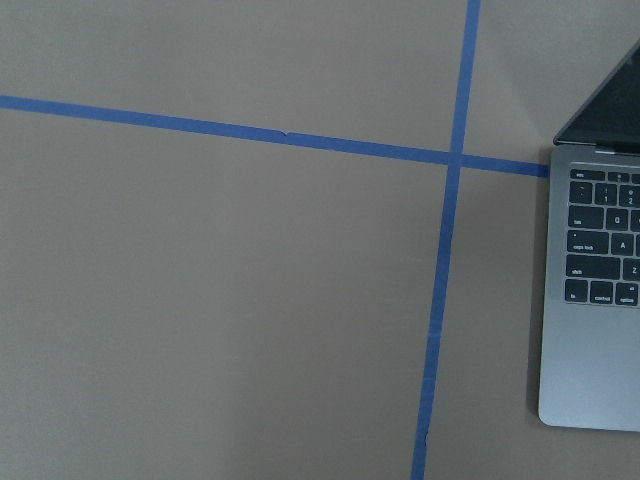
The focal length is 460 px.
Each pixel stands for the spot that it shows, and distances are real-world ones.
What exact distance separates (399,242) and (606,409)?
201 millimetres

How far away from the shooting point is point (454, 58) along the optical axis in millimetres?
366

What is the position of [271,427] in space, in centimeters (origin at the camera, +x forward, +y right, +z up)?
(35.8, -3.7, -14.3)

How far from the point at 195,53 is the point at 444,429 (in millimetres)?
352

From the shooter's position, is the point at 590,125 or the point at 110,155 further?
the point at 110,155

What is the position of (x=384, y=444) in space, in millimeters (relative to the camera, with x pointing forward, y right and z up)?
(359, 50, -157)

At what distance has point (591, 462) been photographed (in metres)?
0.359

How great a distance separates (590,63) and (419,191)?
17.1 cm

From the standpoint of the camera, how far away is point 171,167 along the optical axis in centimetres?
36.2

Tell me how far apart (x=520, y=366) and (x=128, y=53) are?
392 mm

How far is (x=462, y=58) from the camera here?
0.366 meters

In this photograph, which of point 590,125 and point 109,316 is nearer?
point 590,125

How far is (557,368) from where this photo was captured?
353mm

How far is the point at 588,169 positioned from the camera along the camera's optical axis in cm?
35.7

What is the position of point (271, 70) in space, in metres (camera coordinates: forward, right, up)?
(0.365, -0.038, 0.135)

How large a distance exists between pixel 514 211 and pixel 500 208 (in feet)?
0.037

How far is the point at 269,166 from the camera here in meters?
0.363

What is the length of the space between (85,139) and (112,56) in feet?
0.225

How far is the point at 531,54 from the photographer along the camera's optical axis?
1.203ft

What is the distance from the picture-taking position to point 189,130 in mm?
363
